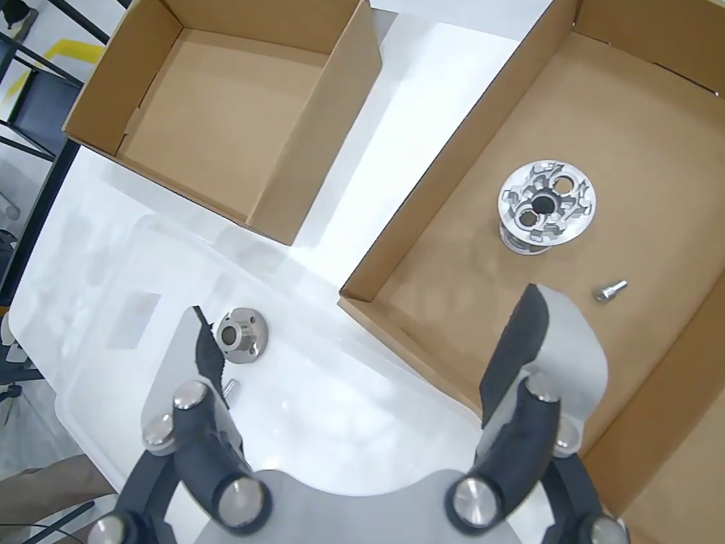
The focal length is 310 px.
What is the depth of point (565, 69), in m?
0.252
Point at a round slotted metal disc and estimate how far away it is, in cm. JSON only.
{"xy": [548, 204], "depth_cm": 20.1}
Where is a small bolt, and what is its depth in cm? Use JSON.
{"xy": [610, 290], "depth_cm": 22.3}
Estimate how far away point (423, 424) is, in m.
0.259
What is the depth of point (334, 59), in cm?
24.2
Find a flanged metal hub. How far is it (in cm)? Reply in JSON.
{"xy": [243, 334], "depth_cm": 29.1}
